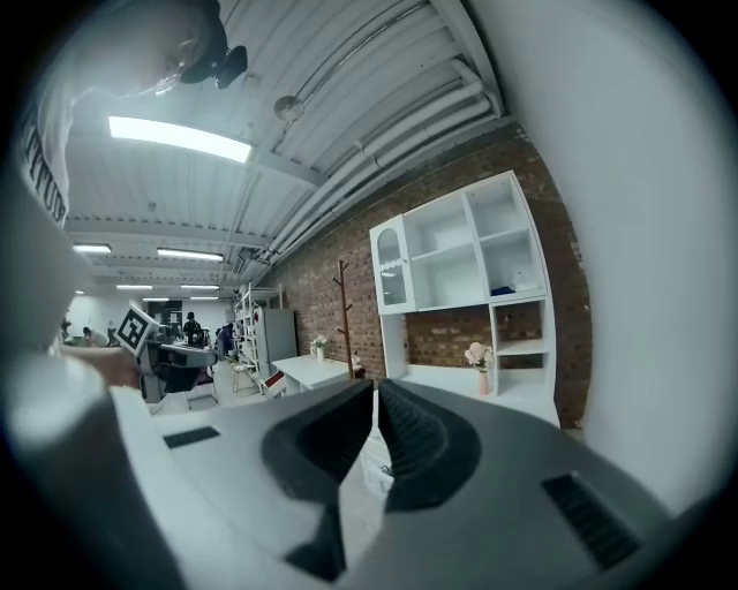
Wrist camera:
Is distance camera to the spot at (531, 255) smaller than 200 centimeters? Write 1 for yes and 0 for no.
1
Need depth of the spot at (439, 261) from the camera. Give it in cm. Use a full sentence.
From where the picture was taken, the spot at (439, 261) is about 113.7 centimeters away.
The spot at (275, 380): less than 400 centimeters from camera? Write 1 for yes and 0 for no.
1
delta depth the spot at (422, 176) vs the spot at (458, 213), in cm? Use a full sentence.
Measured from the camera, the spot at (422, 176) sits behind the spot at (458, 213) by 26.7 centimeters.
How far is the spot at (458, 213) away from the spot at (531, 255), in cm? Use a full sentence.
Measured point to point, the spot at (458, 213) and the spot at (531, 255) are 54.9 centimeters apart.
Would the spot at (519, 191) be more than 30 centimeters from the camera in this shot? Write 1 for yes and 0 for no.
1
